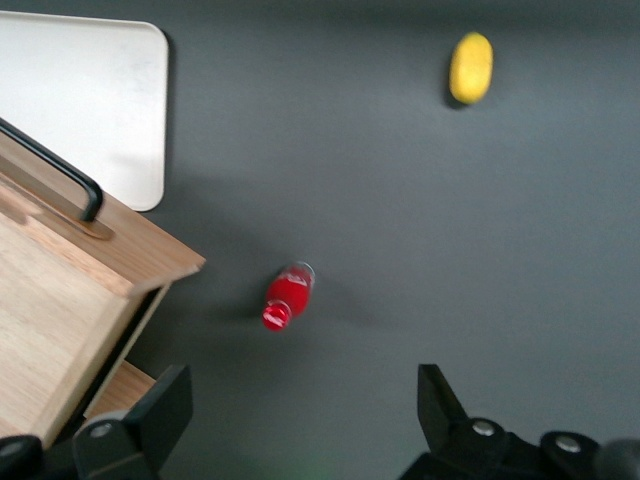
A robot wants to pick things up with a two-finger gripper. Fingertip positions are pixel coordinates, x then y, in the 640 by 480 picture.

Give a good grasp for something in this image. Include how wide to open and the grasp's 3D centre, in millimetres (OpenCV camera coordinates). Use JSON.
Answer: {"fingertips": [[442, 69], [492, 71]], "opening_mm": 68, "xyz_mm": [195, -232, 521]}

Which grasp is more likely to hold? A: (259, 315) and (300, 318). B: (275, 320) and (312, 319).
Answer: A

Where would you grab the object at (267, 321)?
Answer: [[259, 300], [299, 319]]

